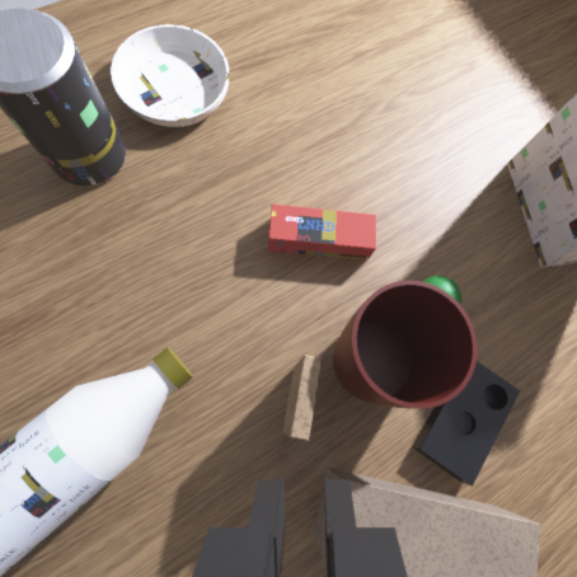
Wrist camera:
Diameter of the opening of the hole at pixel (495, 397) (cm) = 2.1 cm
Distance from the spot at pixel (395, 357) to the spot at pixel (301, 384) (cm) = 12.0 cm
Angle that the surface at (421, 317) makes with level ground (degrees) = 87°
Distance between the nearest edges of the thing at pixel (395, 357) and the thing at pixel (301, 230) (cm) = 5.5 cm
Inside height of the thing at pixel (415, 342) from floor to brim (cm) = 9.8 cm
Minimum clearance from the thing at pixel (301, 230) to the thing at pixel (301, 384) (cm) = 10.2 cm
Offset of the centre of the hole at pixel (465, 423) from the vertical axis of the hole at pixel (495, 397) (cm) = 3.6 cm
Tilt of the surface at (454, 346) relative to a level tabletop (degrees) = 88°
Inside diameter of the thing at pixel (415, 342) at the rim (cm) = 7.6 cm
